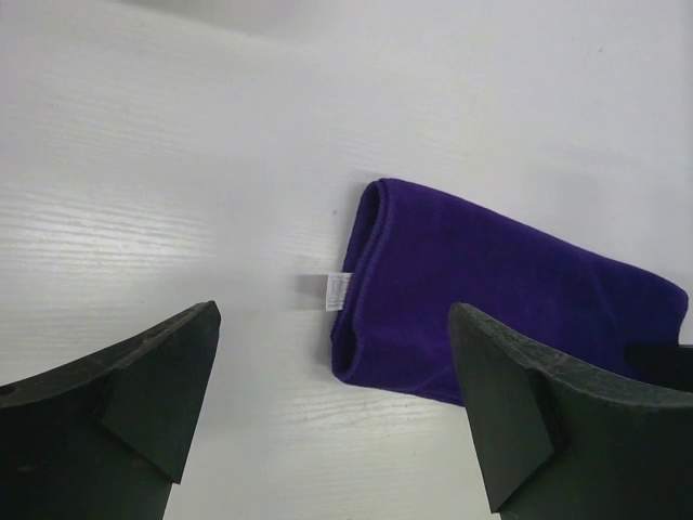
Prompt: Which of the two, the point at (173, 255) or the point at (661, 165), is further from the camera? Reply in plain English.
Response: The point at (661, 165) is farther.

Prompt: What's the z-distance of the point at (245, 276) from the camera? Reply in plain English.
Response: Roughly 0.26 metres.

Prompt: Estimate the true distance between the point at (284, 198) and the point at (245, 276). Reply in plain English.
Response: I get 0.06 metres.

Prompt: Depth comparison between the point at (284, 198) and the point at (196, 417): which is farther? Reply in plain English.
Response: The point at (284, 198) is farther.

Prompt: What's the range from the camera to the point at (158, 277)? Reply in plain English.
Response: About 0.24 metres from the camera.

